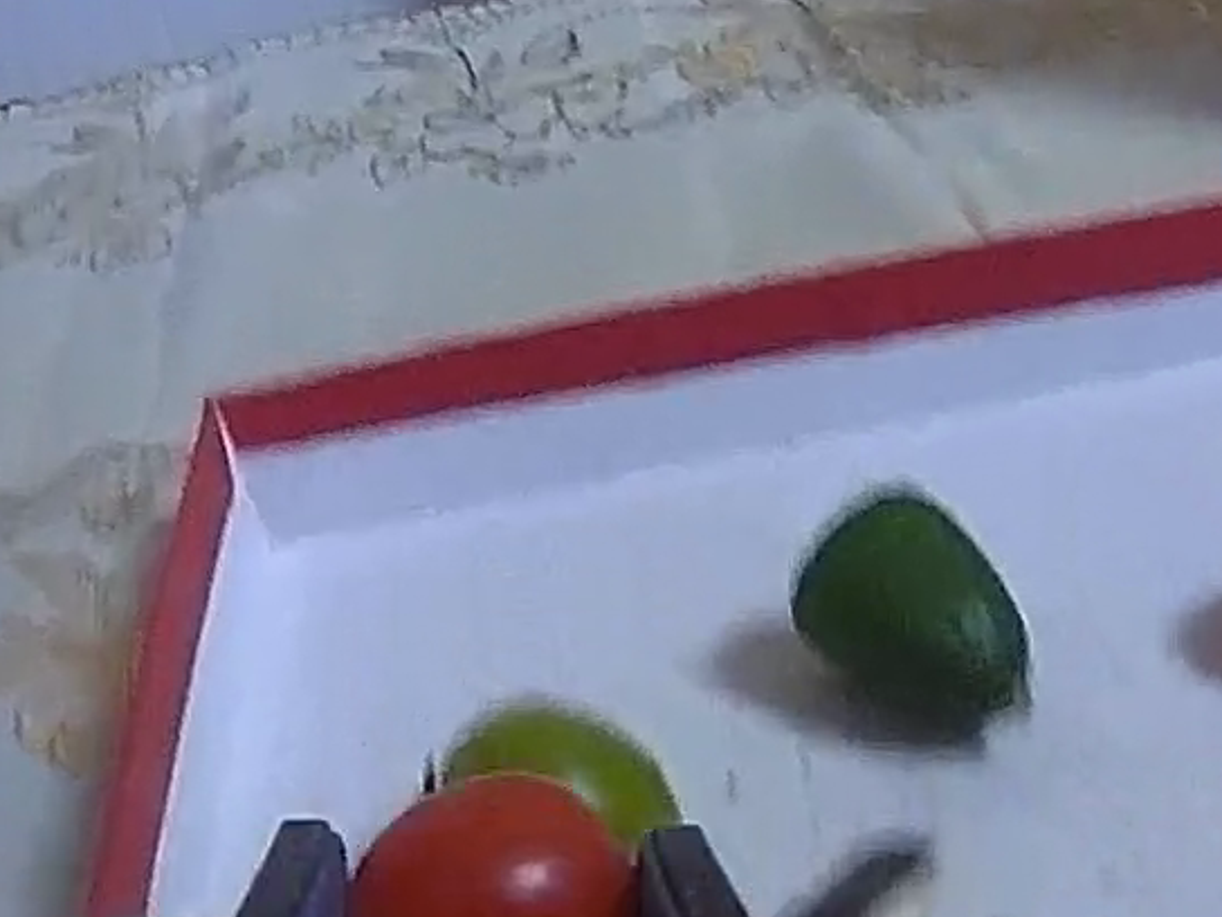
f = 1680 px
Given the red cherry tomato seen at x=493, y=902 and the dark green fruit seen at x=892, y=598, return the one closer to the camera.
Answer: the red cherry tomato
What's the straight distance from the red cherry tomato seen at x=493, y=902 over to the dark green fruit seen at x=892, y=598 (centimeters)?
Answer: ~12.7 cm
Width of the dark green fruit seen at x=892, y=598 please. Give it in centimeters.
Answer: I'd put it at 4.0 cm.
